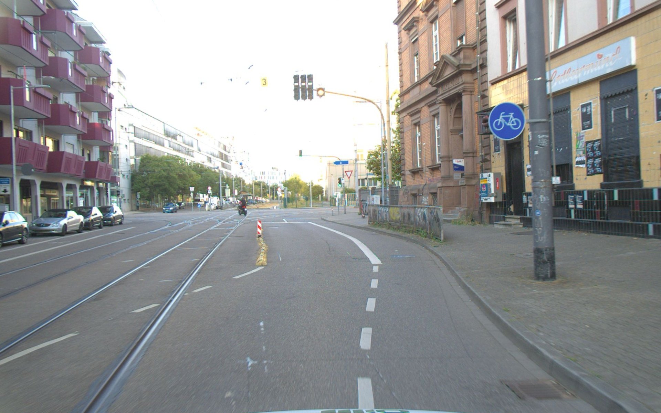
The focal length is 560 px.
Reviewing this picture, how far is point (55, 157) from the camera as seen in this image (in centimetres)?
3408

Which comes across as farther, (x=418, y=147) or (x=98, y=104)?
(x=98, y=104)

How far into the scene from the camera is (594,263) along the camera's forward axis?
1062cm

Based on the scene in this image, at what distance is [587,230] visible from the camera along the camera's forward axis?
1524 centimetres

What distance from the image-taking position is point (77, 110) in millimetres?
42243

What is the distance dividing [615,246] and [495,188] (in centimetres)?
782

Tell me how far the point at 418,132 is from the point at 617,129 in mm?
16697

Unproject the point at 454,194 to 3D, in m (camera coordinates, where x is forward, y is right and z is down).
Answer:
(24.90, 5.30, -0.38)

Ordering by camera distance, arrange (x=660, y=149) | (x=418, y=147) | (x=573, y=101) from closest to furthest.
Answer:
(x=660, y=149)
(x=573, y=101)
(x=418, y=147)

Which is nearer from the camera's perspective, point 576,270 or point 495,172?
point 576,270

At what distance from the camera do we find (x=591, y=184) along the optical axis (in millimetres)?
15233

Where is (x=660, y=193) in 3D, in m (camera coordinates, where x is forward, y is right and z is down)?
(12.62, 7.37, -0.22)

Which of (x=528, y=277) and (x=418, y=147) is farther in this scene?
(x=418, y=147)

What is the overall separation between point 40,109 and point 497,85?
23625 mm

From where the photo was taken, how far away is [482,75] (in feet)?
70.6

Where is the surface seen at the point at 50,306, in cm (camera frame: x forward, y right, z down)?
(873, -449, 154)

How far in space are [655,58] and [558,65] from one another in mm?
3965

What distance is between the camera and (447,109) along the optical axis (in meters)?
25.0

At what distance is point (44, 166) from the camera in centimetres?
3128

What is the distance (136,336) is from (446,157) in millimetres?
20180

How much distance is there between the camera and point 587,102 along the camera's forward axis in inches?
600

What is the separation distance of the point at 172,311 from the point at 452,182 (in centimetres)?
1874

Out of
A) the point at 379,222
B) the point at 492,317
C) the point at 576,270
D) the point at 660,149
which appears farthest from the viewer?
the point at 379,222
